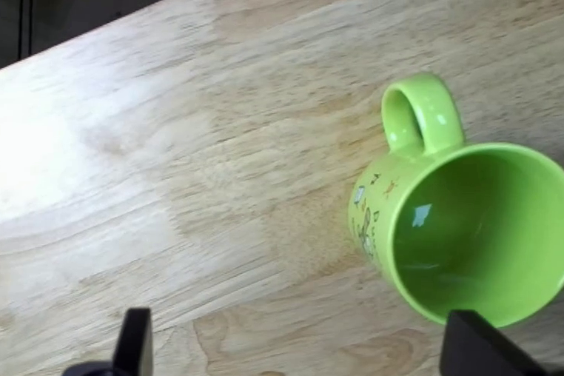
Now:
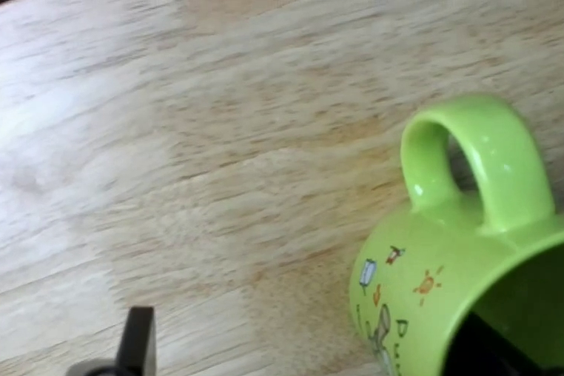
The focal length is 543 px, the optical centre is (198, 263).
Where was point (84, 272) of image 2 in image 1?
[153, 209]
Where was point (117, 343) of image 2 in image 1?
[175, 258]
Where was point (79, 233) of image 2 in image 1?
[149, 182]
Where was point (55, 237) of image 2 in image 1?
[132, 185]
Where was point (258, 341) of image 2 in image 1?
[273, 254]
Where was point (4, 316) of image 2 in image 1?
[97, 242]
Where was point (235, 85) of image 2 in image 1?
[253, 76]
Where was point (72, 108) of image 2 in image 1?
[144, 96]
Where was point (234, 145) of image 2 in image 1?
[253, 117]
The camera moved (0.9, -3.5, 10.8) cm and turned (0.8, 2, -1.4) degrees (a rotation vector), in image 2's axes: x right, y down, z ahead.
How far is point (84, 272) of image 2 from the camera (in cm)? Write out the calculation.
In image 1: (153, 209)
Lens distortion: small
With the camera's turn undone = (153, 209) rotated by (-0.8, -2, 1.4) degrees = (135, 215)
Parallax in y = 215 - 272 = -57 px
Pixels from centre = 215 - 263 = -48 px
Depth = (focal length × move down - pixels from centre × move ahead) / parallax = (543 × (-3.5) - (-48) × 10.8) / (-57) = (-1900.5 - (-518.4)) / (-57) = -1382.1 / (-57) = 24.2 cm
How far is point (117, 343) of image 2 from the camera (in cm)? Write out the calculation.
In image 1: (175, 258)
Lens distortion: small
With the camera's turn undone = (175, 258) rotated by (-0.8, -2, 1.4) degrees = (156, 265)
Parallax in y = 265 - 343 = -78 px
Pixels from centre = 265 - 263 = 2 px
Depth = (focal length × move down - pixels from centre × move ahead) / parallax = (543 × (-3.5) - 2 × 10.8) / (-78) = (-1900.5 - 21.6) / (-78) = -1922.1 / (-78) = 24.6 cm
